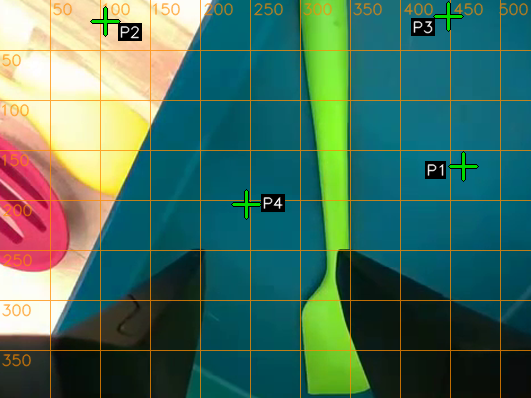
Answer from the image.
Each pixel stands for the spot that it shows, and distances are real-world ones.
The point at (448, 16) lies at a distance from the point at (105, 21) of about 14 centimetres.
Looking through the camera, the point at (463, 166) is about 16 centimetres away.
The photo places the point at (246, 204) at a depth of 17 centimetres.
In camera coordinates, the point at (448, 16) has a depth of 15 centimetres.
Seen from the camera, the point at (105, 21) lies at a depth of 15 centimetres.
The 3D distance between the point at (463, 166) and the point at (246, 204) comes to 10 centimetres.
